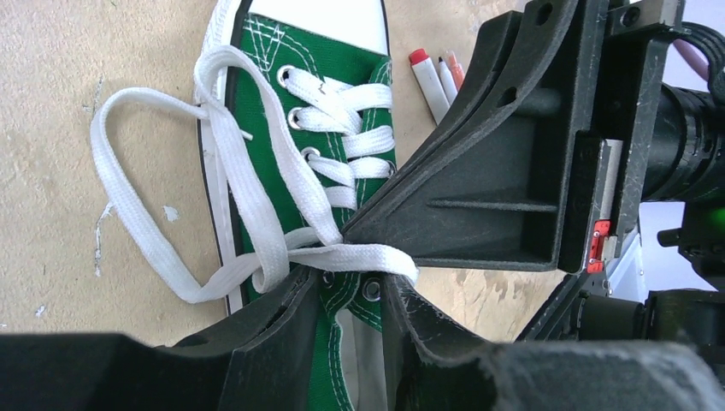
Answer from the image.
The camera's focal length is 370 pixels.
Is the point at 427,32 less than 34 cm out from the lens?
yes

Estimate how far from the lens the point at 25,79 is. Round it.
Maybe 12 cm.

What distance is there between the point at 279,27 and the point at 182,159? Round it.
It comes to 7 cm.

